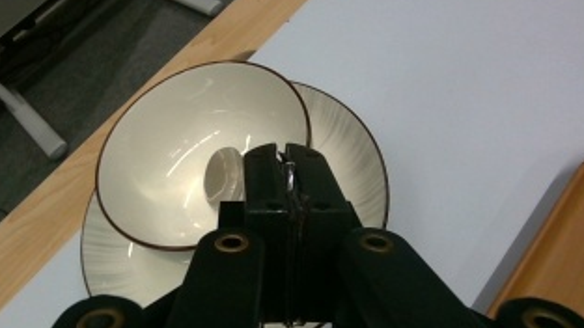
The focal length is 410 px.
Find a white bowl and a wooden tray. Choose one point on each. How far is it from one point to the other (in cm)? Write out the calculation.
White bowl: at (224, 105), depth: about 23.7 cm
Wooden tray: at (575, 271), depth: about 18.1 cm
Offset in the image plane: about 18.1 cm
Depth offset = 23.7 - 18.1 = 5.6 cm
Distance = sqrt(offset in the image plane^2 + depth offset^2) = sqrt(18.1^2 + 5.6^2) = 18.9 cm
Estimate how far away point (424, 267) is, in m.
0.067
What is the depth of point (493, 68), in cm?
25.7
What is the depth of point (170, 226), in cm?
22.5
